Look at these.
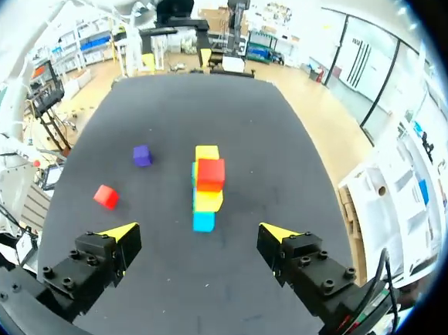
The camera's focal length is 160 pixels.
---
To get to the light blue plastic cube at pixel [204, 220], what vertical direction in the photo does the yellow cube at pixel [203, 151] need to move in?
down
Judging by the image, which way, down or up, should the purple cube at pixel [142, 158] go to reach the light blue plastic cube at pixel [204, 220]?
down
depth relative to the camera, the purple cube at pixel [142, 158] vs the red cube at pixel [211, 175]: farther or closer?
farther
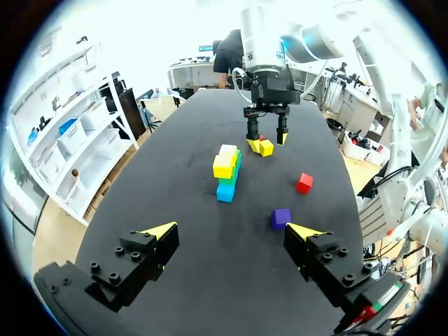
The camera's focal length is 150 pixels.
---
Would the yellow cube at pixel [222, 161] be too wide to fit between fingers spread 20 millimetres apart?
yes
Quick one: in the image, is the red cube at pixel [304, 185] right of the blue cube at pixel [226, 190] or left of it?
right
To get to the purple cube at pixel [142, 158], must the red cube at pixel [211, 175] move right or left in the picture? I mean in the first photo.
left
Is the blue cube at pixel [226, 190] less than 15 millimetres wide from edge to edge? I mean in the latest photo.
no
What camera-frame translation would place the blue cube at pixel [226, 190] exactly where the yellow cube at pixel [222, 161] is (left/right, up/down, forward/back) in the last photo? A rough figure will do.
5 millimetres to the left; 55 millimetres up; 29 millimetres back
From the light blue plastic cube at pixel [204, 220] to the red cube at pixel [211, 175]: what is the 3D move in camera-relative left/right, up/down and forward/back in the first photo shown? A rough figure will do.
8 millimetres to the right; 69 millimetres up; 56 millimetres back
